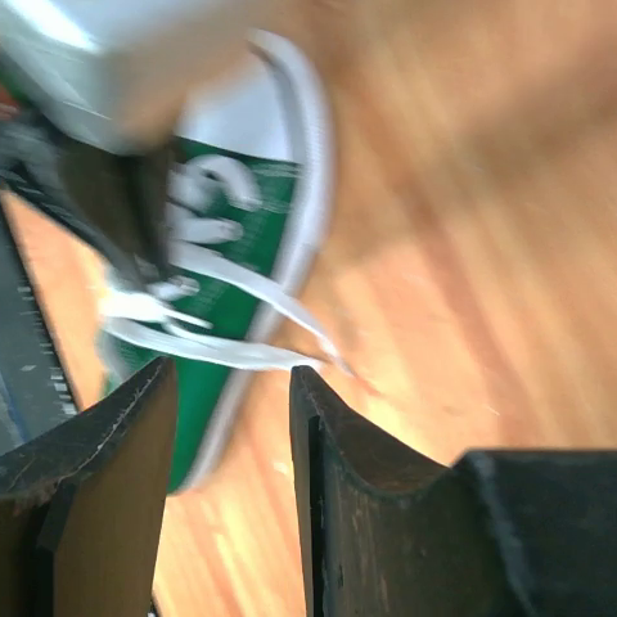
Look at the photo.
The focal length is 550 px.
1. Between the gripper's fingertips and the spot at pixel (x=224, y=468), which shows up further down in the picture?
The spot at pixel (x=224, y=468) is further down in the picture.
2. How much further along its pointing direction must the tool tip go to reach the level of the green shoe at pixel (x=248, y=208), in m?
Around 0.121 meters forward.
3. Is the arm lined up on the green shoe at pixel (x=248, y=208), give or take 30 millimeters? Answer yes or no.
no
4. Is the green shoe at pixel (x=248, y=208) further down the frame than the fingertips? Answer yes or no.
No.
